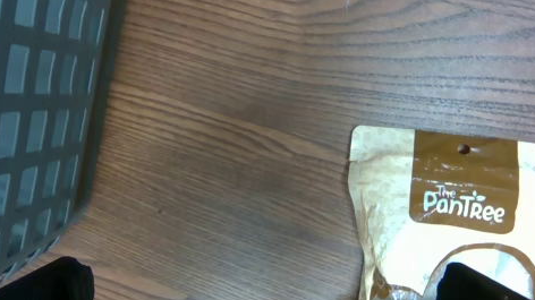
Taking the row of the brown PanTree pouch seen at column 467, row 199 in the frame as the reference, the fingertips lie below it.
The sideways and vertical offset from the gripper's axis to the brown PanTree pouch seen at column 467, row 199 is 14 centimeters to the right and 7 centimeters down.
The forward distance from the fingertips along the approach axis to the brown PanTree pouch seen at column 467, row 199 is 14 centimeters.
